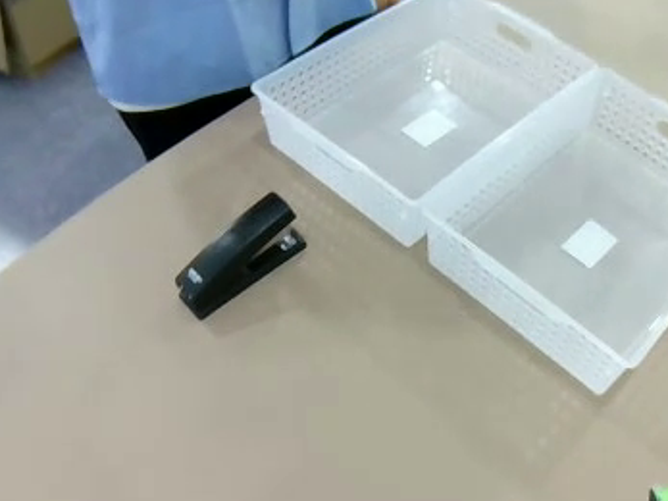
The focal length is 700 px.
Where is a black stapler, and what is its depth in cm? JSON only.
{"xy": [256, 241], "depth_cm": 56.6}
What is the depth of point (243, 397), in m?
0.545
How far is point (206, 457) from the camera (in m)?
0.516
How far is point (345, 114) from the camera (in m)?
0.714
